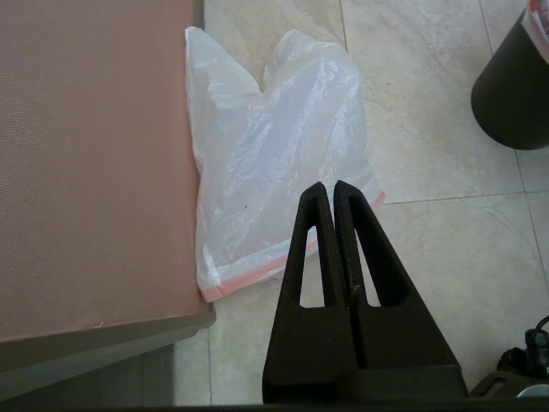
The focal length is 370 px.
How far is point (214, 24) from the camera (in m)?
0.811
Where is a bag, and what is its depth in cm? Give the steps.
Pixel: (280, 136)
Endpoints: (196, 164), (365, 155)
Apparent size = √((365 - 196)² + (164 - 155)²) = 169 px
Real size ≈ 27.0 cm
Depth = focal length × real size / apparent size = 370 × 27.0 / 169 = 59.1 cm
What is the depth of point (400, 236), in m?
0.692
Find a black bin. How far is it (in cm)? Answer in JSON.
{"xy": [532, 107], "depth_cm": 59.3}
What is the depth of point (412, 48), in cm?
79.3
